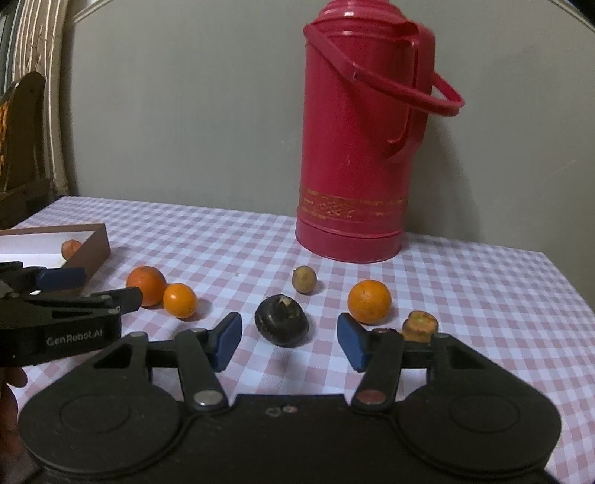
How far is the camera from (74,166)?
0.588 metres

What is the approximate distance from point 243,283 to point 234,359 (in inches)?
4.12

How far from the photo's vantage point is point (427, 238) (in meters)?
0.408

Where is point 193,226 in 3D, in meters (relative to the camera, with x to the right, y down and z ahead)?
(-0.155, -0.042, 0.412)

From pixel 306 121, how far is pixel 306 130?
0.012 metres

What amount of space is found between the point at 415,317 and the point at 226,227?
301 millimetres

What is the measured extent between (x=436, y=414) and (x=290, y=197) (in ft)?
1.503

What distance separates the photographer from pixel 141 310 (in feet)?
0.780

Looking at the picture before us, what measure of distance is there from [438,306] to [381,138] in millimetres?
187

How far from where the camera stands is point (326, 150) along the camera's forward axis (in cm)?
29.5

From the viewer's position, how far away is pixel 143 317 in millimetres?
230

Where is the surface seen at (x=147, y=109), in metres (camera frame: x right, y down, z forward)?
(-0.306, -0.301, 0.468)

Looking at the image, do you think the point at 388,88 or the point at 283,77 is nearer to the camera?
the point at 388,88

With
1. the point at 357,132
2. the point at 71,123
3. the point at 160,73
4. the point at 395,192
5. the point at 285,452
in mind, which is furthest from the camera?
the point at 71,123

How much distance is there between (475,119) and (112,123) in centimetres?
74.4

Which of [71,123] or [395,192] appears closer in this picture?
[395,192]

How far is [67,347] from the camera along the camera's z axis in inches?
3.71

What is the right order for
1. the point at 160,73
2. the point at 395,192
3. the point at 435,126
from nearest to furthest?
the point at 395,192 → the point at 435,126 → the point at 160,73

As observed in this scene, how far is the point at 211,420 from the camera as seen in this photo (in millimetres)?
49

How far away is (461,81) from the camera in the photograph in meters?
0.318

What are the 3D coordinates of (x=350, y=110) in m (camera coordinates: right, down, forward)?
(0.059, -0.148, 0.258)

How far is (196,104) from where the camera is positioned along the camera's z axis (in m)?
0.443
